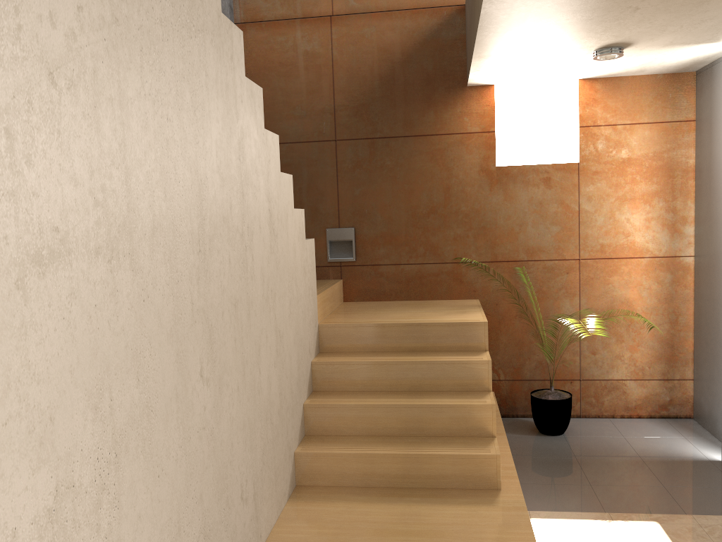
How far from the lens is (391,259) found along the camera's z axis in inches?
191

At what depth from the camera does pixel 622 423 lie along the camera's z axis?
461 cm

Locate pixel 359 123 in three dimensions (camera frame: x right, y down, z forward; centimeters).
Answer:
(-1, -112, 478)

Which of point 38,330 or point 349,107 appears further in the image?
point 349,107

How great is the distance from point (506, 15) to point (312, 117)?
2113 millimetres

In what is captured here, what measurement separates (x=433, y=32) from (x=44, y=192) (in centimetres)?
393

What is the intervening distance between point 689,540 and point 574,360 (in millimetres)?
1907

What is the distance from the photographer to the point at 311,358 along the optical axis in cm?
373

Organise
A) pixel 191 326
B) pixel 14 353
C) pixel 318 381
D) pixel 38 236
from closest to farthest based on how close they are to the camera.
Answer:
pixel 14 353 → pixel 38 236 → pixel 191 326 → pixel 318 381

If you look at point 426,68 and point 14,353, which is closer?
point 14,353

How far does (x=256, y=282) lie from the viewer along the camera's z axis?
267 cm

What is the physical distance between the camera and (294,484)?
127 inches

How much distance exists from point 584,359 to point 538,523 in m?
1.88

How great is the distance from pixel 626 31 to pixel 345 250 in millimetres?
2457

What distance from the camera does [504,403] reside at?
4832 millimetres

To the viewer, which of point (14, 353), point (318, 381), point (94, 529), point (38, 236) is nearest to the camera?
point (14, 353)

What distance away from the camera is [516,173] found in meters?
4.67

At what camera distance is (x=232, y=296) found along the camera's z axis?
7.77 ft

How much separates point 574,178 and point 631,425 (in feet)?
6.09

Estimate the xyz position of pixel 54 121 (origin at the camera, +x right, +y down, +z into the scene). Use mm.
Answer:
(-641, -313, 1308)

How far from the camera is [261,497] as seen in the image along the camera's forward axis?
2.67 m

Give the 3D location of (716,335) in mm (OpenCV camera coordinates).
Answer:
(2393, 434, 4207)
